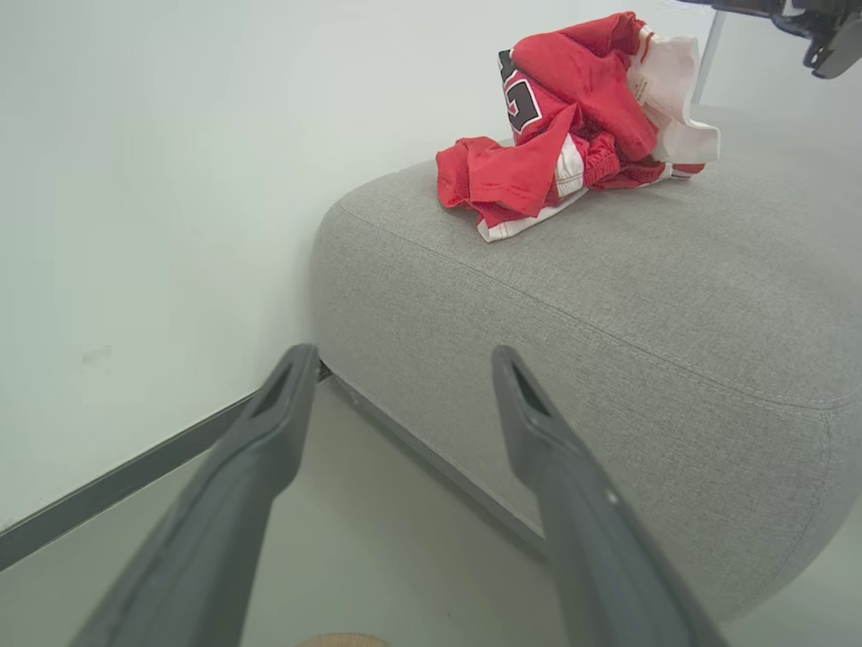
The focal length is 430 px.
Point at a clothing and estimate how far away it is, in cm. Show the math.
Position in the image: (596, 77)
Edges: (539, 34), (590, 189)
Size in pixels = sqrt((590 - 539)**2 + (189 - 34)**2) = 163 px
Real size ~ 15.4 cm
Distance = focal length * real size / size in pixels = 430 * 15.4 / 163 = 40.6 cm
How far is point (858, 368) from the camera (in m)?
0.288
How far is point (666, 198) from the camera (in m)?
0.444
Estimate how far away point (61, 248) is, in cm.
39.0
